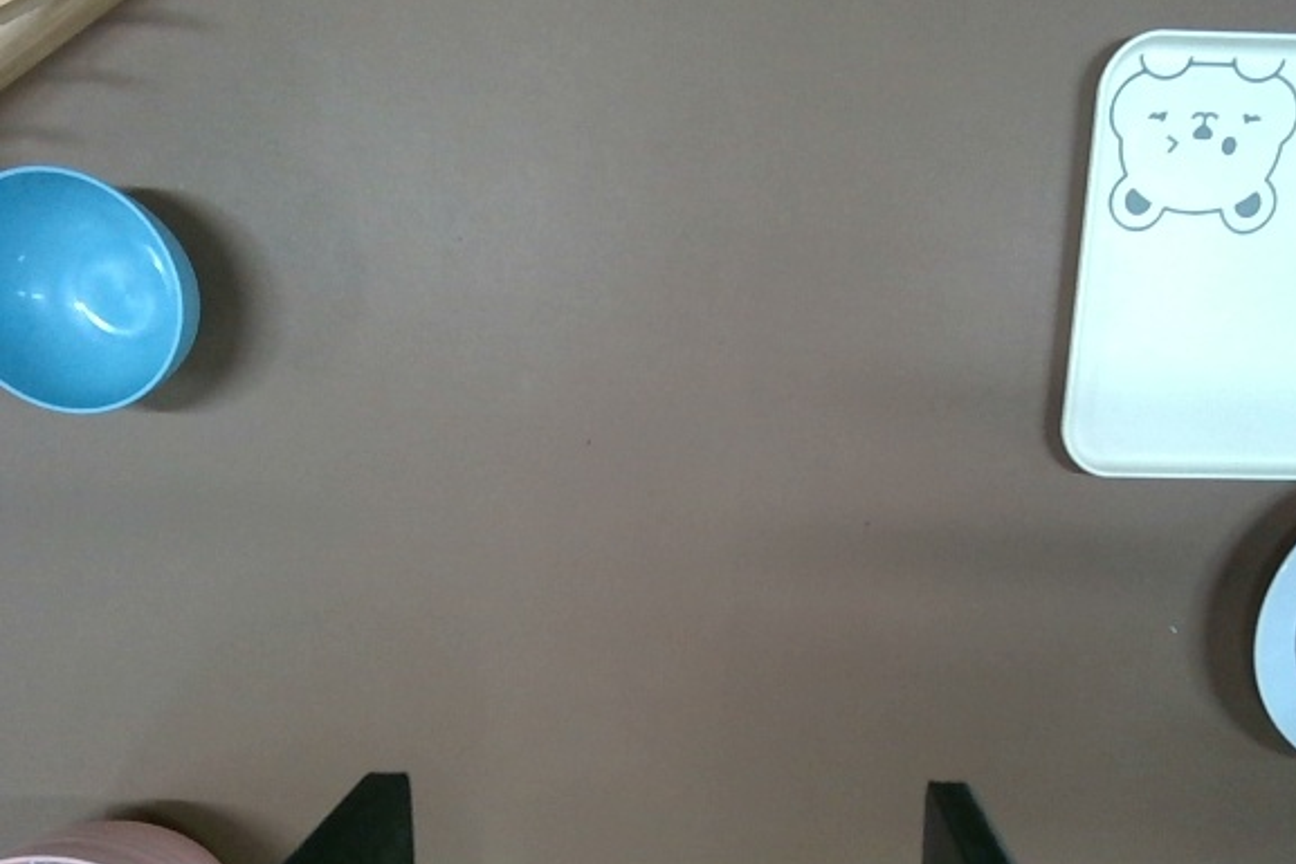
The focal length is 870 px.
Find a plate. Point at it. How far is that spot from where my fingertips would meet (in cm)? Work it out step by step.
Where the fingertips would meet: pixel (671, 828), depth ≈ 16.4 cm
Plate: pixel (1254, 299), depth ≈ 54.8 cm
Ahead = object depth - fingertip depth = 54.8 - 16.4 = 38.4 cm
Right of the fingertips ≈ 34.6 cm
Down from the fingertips ≈ -18.9 cm
Straight-line distance = sqrt(ahead^2 + right^2 + down^2) = sqrt(38.4^2 + 34.6^2 + (-18.9)^2) = 55.0 cm
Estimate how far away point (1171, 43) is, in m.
0.513
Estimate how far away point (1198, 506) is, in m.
0.579
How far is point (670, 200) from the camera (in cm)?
53.1
